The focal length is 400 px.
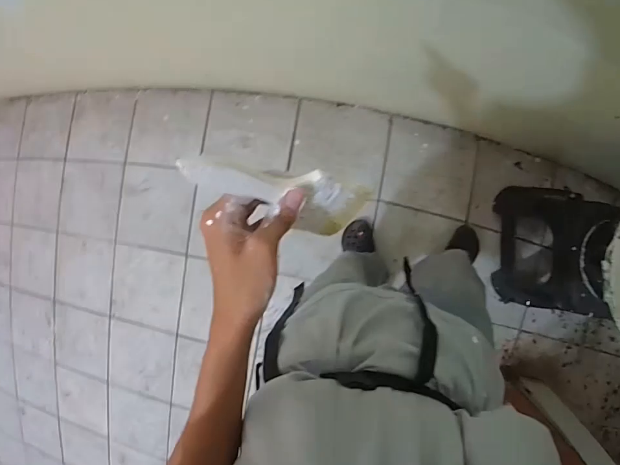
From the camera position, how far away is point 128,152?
1.350 meters

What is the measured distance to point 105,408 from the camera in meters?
1.454

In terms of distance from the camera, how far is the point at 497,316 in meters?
1.244

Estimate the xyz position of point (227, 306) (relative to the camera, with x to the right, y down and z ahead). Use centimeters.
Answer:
(-6.1, 5.4, 28.7)

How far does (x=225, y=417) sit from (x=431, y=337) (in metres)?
0.238

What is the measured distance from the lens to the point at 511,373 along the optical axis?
1.234 m

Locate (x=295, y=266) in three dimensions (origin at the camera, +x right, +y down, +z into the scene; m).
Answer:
(-0.046, 0.111, 1.301)

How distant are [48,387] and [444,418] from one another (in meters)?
1.879

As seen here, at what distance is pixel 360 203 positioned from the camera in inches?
14.27

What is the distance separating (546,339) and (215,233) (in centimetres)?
137.6

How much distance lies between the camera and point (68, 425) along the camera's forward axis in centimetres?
149.3

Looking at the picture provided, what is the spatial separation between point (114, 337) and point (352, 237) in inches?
39.74

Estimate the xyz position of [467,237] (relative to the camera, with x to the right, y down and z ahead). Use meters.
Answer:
(0.514, -0.001, 1.232)

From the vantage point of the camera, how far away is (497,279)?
1226 millimetres

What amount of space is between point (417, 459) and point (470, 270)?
0.581 metres

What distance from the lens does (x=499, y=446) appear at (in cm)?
26.4

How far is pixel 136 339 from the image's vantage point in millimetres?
1411

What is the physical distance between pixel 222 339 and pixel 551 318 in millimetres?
1360
